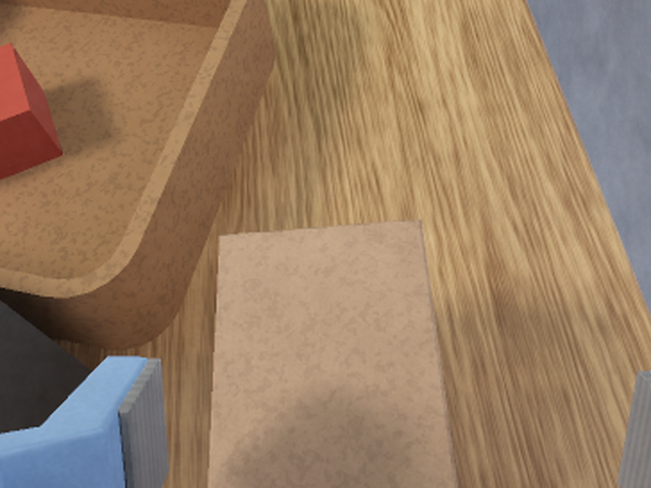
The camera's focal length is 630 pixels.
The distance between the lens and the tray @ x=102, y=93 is 10.8 inches.
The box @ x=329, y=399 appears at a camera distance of 5.4 inches.
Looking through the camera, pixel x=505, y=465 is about 7.4 inches away.
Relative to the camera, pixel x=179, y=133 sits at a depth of 8.1 inches.
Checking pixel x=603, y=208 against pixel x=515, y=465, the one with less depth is pixel x=515, y=465.
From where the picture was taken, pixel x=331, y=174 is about 9.7 inches away.
